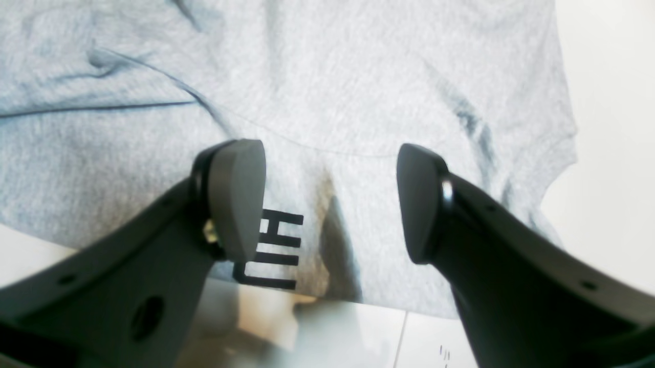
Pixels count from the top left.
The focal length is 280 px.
Q1. Locate the shirt with one point.
A1. (358,76)

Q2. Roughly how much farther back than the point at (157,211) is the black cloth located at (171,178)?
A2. Not in view

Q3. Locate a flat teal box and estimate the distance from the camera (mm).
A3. Flat teal box not visible

